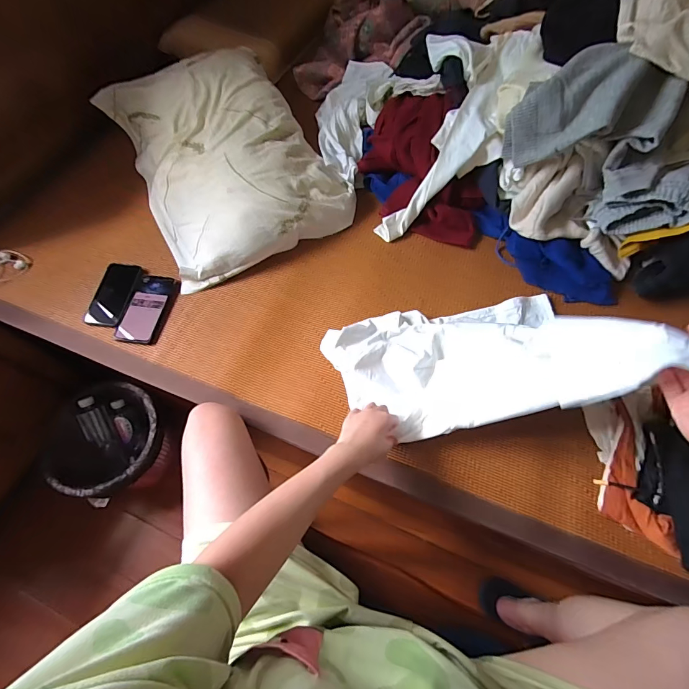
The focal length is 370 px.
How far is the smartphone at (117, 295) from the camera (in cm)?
79.3
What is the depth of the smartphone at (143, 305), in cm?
77.6
